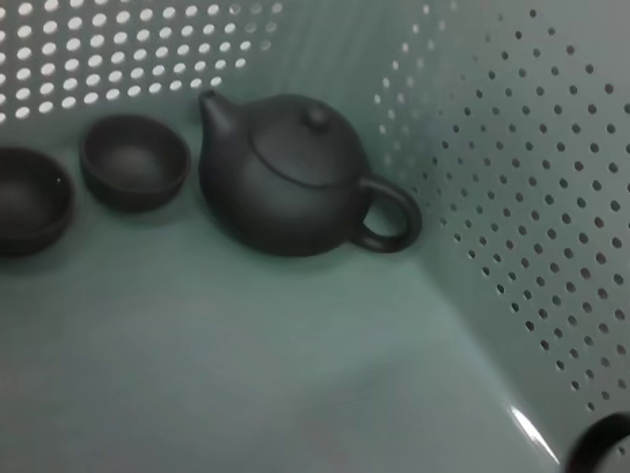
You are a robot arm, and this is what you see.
**Question:** So which is further, the surface at <115, 328> or the surface at <430, 270>?
**Answer:** The surface at <430, 270>.

**Question:** distance the dark teapot seen at <291, 176> and the surface at <430, 270>
**Answer:** Around 9.0 cm.

**Question:** What distance is the dark teapot seen at <291, 176> from the camera at?
**Answer:** Around 35.7 cm.

**Question:** Tell me the distance from the viewpoint to the surface at <274, 351>.
**Answer:** Around 35.3 cm.

**Question:** In three-dimensional space, how far apart are the surface at <305, 450> and the surface at <115, 328>?
**Answer:** Around 9.2 cm.

**Question:** How far from the camera would you say the surface at <310, 399> is?
**Answer:** Around 34.5 cm.

**Question:** The surface at <305, 450> — depth?
**Answer:** Around 33.1 cm.

**Question:** The surface at <573, 278> — depth?
**Answer:** Around 33.2 cm.

